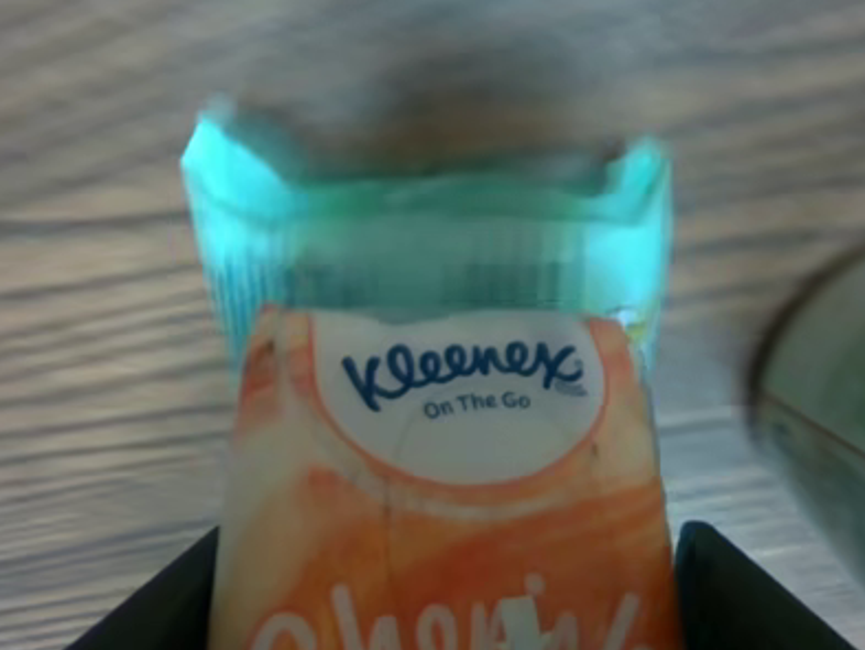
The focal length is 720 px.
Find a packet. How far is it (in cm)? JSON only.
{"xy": [441, 573], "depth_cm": 6.7}
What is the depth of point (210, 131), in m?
0.131
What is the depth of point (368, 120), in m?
0.131
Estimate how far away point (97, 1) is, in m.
0.124
